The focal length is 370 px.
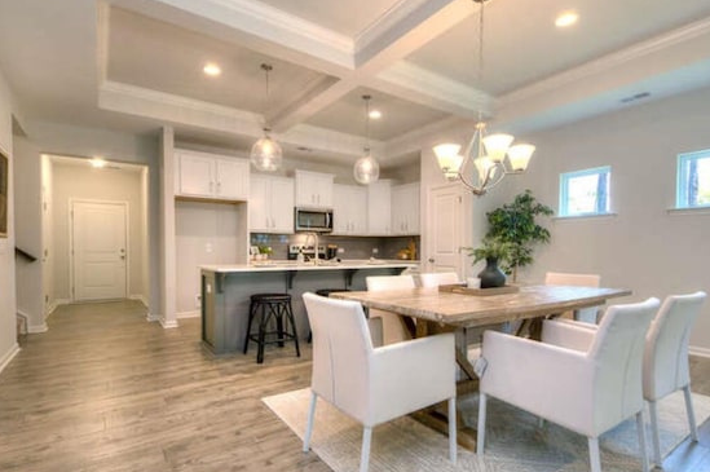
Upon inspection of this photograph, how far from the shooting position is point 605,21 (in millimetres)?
3164

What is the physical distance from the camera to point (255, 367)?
3.42 meters

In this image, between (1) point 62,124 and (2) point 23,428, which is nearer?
(2) point 23,428

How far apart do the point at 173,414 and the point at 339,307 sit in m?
1.65

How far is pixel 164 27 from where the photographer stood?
3151 mm

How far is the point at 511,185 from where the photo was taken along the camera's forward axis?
5.46m

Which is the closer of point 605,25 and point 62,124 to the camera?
point 605,25

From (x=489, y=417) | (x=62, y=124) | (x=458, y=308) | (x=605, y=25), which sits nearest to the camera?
(x=458, y=308)

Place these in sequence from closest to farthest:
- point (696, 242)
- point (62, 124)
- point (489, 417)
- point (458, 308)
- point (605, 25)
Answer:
point (458, 308), point (489, 417), point (605, 25), point (696, 242), point (62, 124)

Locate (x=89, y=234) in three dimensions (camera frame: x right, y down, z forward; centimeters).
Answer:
(-550, -3, 754)

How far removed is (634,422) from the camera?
244 centimetres

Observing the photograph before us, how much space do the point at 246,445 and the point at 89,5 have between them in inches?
119

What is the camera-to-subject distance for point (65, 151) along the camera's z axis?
483 cm

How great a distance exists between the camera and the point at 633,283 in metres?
4.31

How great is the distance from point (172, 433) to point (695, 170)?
17.6 ft

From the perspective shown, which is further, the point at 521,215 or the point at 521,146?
the point at 521,215

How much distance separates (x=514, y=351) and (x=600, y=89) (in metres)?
3.38

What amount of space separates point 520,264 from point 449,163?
2983 mm

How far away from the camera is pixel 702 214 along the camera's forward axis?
3831mm

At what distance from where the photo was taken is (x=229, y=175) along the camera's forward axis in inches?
218

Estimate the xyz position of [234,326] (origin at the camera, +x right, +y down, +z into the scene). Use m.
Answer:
(-1.30, 0.98, 3.93)

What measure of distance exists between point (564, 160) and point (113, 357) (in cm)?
583

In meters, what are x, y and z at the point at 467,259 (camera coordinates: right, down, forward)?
(1.56, 0.33, 5.15)
